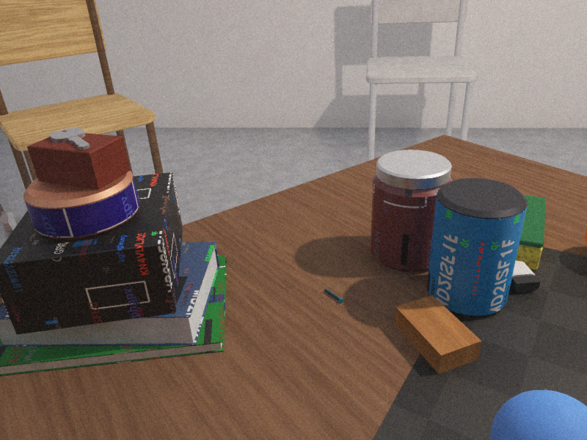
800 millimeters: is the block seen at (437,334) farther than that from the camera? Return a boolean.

false

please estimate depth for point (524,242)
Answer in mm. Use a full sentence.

The distance from the camera to point (524,242) is 489 millimeters.

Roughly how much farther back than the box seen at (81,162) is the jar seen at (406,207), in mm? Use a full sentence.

The extra depth of the jar seen at (406,207) over the box seen at (81,162) is 99 millimeters.

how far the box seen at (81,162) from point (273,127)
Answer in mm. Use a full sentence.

The Euclidean distance from the box seen at (81,162) to point (273,127) measures 2573 millimeters.

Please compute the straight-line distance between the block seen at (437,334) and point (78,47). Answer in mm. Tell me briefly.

Straight-line distance, the block seen at (437,334) to point (78,47): 1789 millimeters.

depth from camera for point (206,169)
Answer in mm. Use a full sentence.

Point (206,169) lies at roughly 2364 millimeters from the camera.

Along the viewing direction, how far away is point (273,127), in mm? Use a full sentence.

The distance from the camera to point (273,127) is 2891 millimeters.

